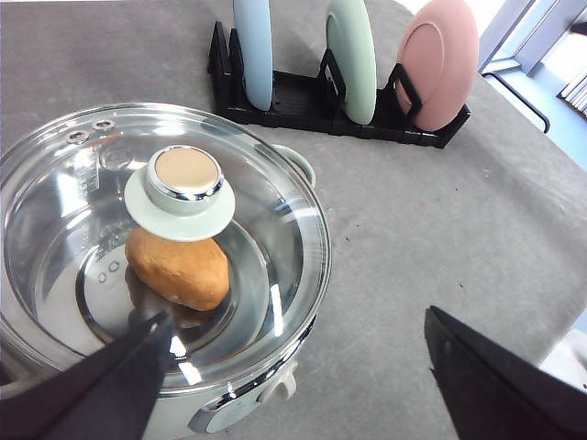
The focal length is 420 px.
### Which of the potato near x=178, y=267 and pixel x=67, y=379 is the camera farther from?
The potato near x=178, y=267 lies farther out.

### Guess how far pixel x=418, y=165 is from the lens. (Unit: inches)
About 27.4 in.

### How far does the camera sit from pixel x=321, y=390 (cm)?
Estimated at 41.3 cm.

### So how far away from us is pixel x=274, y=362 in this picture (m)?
Somewhere near 0.279 m.

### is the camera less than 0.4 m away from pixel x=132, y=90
no

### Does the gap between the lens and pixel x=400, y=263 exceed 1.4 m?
no

